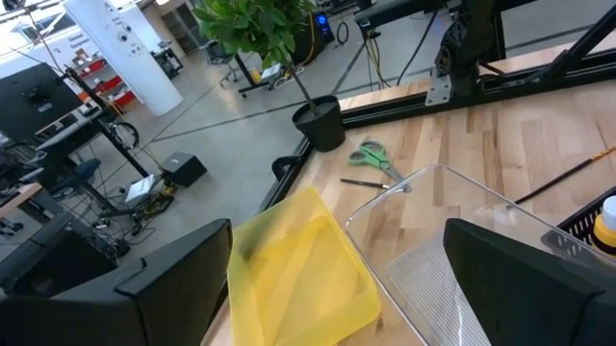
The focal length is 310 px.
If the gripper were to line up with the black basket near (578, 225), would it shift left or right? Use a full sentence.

From the hand's current position, the black basket is to the right.

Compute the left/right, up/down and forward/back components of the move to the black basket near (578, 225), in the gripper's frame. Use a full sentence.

Using the gripper's own axes, the move from the fingertips to the black basket near (578, 225) is 27.2 cm to the right, 10.5 cm down and 19.3 cm forward.

